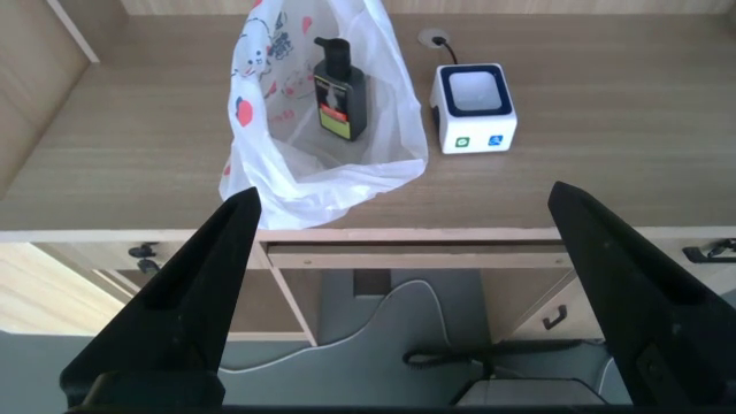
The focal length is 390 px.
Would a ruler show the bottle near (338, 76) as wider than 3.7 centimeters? yes
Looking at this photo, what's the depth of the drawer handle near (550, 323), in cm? 81.3 centimeters
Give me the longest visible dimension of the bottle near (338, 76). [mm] 134 millimeters
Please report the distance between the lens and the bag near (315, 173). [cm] 41.2 centimeters
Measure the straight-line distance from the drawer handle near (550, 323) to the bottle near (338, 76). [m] 0.676 meters
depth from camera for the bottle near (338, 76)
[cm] 46.9 centimeters
